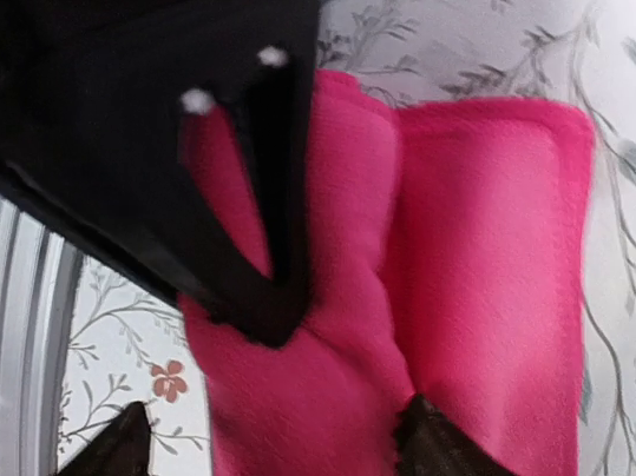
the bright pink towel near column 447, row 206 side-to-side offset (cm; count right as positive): 5.0
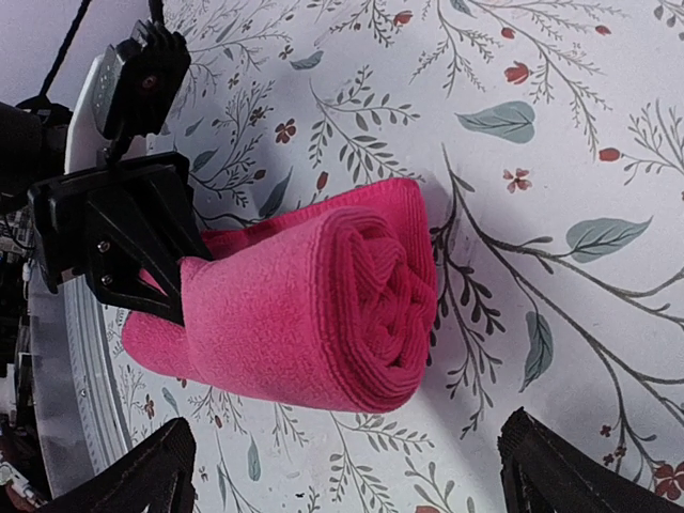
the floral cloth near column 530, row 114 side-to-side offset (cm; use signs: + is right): 7.3
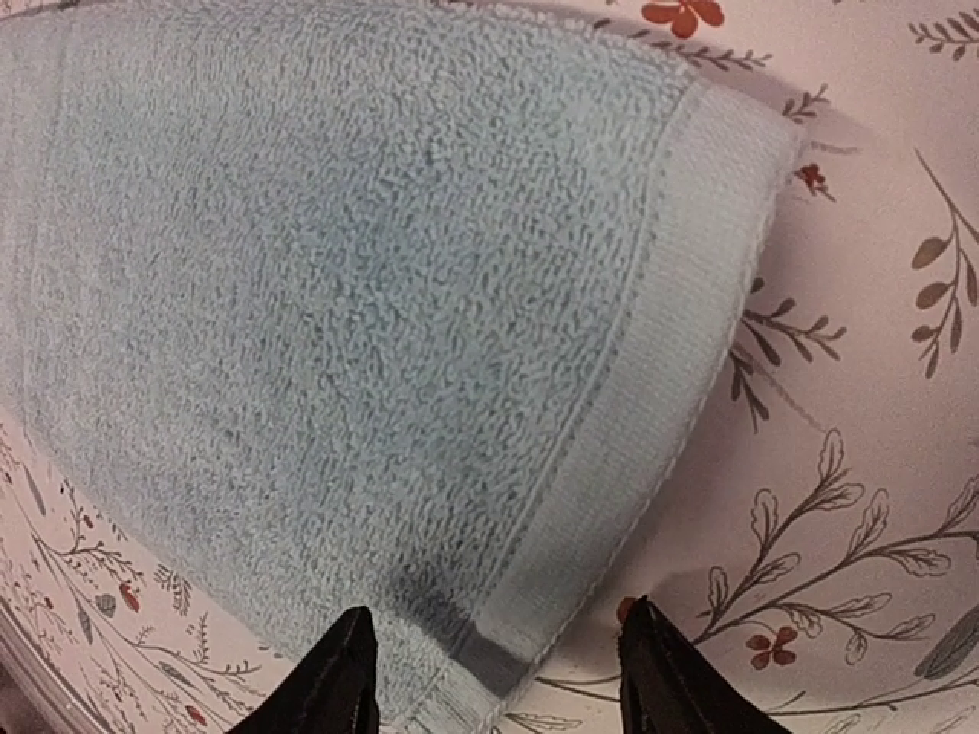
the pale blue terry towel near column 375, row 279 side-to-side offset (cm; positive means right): -2.3
